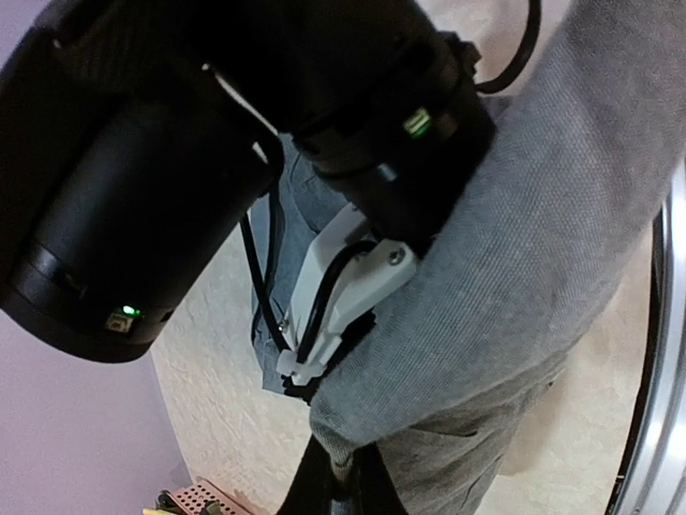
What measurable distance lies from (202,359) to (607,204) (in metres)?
0.507

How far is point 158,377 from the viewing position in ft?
2.006

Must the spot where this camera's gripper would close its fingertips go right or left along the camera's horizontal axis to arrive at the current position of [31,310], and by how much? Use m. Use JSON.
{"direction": "left", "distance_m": 0.058}

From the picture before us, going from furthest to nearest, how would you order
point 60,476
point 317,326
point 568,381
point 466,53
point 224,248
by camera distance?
point 60,476
point 224,248
point 568,381
point 317,326
point 466,53

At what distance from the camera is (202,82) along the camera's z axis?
0.060 metres

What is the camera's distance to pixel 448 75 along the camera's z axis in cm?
8.3

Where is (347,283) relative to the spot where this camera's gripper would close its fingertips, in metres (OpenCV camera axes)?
(0.002, -0.042, 0.033)

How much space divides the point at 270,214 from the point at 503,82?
0.220 meters

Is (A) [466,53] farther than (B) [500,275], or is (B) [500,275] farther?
(A) [466,53]

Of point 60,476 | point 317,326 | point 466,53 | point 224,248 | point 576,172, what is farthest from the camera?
point 60,476

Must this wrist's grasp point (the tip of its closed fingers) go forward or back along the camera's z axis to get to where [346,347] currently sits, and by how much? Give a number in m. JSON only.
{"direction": "forward", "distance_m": 0.046}

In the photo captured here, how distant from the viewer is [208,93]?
60 millimetres

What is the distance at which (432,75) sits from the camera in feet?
0.264

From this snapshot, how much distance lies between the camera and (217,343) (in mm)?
438

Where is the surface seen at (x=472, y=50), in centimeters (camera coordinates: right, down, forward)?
(4.1, -6.2, 9.7)

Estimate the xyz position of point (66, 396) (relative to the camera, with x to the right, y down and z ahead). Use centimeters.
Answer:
(-48.5, 25.6, 48.7)

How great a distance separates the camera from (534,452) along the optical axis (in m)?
0.213

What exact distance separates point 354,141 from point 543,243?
0.051 metres

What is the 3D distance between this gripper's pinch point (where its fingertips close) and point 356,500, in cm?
3.0

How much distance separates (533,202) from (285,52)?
6.2 cm

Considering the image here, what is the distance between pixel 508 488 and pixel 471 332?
0.839 feet

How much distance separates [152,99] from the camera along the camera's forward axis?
53 millimetres

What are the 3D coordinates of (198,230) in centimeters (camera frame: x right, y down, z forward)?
(-2.8, -0.4, 6.8)

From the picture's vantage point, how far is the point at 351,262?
5.12 inches

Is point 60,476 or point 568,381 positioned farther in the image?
point 60,476

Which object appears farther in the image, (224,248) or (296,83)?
(224,248)

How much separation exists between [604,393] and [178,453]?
30.61 inches
